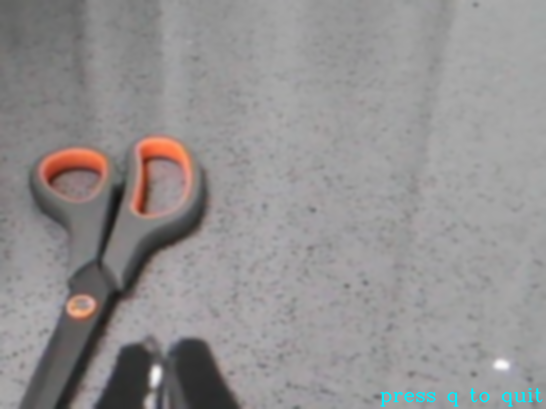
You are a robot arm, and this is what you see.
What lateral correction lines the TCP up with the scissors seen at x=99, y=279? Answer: Left 22 millimeters
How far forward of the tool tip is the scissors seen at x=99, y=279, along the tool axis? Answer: 177 millimeters
